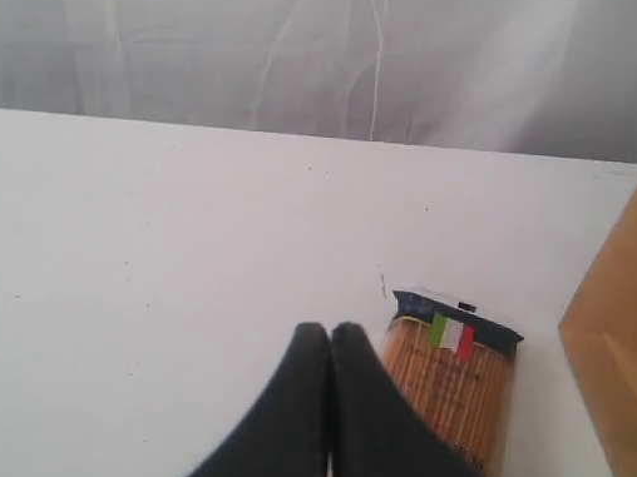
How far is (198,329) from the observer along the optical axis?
1.488 feet

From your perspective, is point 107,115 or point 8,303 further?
point 107,115

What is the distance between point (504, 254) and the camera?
1.843ft

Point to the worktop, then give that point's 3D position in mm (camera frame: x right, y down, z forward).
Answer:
[112,283], at (-160, 35, 486)

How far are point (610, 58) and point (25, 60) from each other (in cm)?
72.2

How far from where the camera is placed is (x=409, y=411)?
0.286 feet

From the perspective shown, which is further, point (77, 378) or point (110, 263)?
point (110, 263)

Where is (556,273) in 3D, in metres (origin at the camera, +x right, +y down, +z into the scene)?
(0.208, 0.030, 0.546)

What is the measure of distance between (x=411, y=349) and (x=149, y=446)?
17.4 centimetres

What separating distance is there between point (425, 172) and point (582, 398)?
1.021 ft

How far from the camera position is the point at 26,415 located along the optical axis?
1.257 feet

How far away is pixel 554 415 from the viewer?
42.2 cm

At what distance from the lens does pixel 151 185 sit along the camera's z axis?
1.994 ft

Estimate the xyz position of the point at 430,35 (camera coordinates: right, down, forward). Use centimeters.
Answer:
(13.6, -24.7, 73.8)

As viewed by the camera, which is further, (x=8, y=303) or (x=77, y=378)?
(x=8, y=303)

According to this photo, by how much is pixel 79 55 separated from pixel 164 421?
56.0cm

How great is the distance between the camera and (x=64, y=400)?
394 millimetres

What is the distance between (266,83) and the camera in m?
0.790
